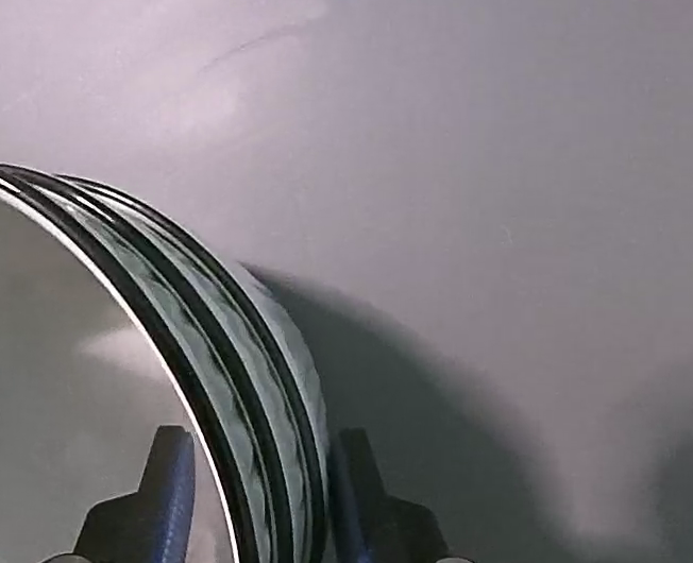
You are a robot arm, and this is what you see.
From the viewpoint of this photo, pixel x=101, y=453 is 0.137 metres away.
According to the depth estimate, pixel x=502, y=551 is 0.151 metres from the camera.
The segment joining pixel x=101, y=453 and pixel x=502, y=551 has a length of 0.100 metres.
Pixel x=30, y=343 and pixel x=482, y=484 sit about 0.109 metres from each other.
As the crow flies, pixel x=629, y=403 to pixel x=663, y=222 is 0.043 metres.
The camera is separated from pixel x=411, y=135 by 0.153 metres.
